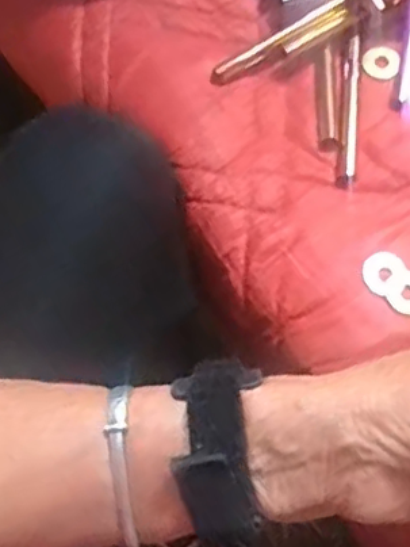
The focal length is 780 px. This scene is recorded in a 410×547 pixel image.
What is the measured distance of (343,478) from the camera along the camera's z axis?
11.51 inches

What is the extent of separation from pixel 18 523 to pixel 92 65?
0.255 meters

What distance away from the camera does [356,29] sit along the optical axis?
439 millimetres

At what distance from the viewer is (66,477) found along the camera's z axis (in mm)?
301

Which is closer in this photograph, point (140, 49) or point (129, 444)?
point (129, 444)

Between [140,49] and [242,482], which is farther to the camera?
[140,49]

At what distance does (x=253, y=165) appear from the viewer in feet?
1.361

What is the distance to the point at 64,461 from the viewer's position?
0.300 metres

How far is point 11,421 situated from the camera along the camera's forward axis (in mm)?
305

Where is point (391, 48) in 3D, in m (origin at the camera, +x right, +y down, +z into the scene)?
(0.107, -0.129, 0.441)

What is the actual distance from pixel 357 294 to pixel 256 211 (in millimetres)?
68

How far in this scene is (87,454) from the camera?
11.87 inches

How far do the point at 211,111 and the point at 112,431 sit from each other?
7.74 inches

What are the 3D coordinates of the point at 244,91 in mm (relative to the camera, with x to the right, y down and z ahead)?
(22, -102, 433)

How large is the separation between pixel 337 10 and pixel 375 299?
0.171m

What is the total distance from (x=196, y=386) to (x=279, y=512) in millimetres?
57

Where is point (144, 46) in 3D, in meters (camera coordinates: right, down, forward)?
(-0.035, -0.129, 0.438)

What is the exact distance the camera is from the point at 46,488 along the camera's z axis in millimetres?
299

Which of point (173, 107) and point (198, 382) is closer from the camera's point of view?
point (198, 382)

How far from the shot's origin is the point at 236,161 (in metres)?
0.415

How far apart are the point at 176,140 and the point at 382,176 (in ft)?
0.366
